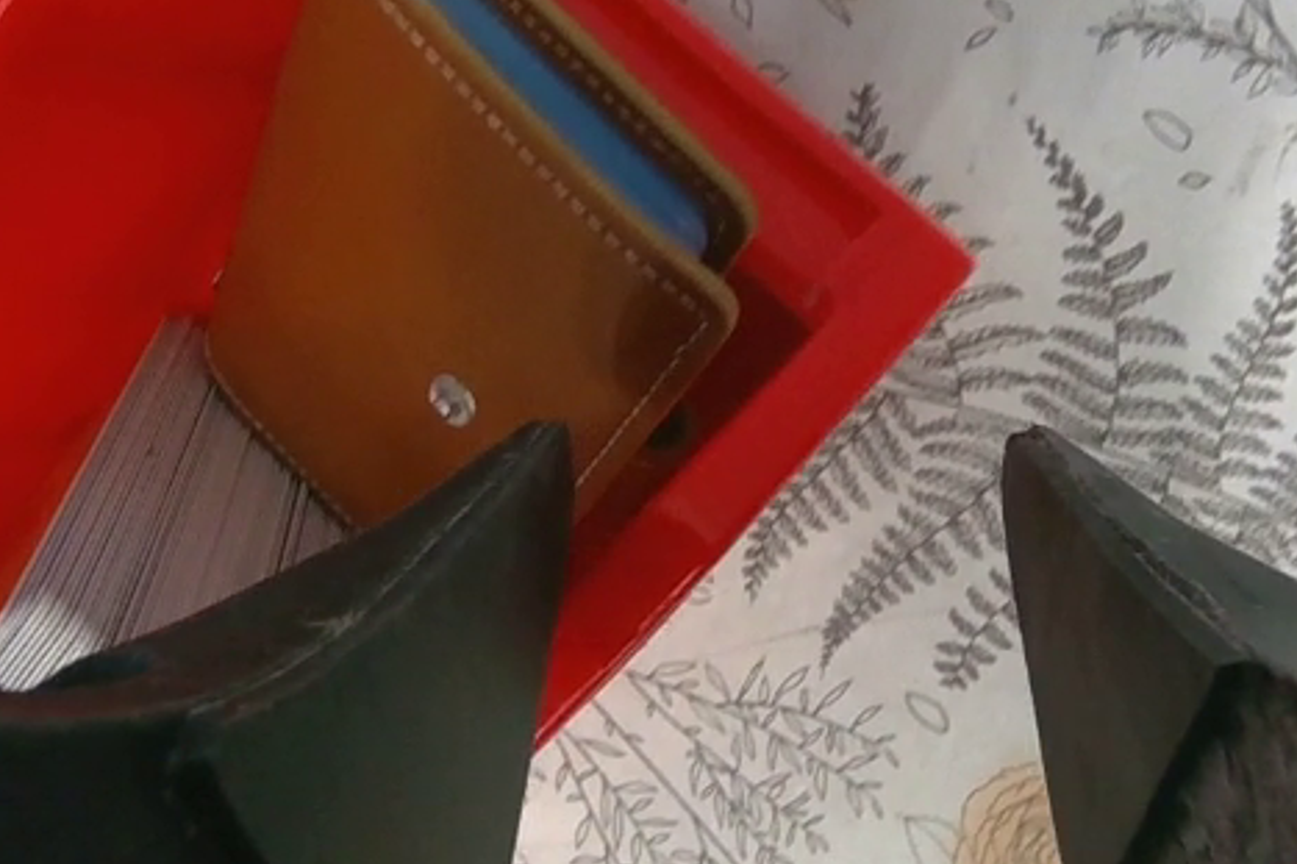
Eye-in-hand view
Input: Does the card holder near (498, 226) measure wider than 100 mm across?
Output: no
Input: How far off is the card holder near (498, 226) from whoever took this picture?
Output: That's 6.1 in.
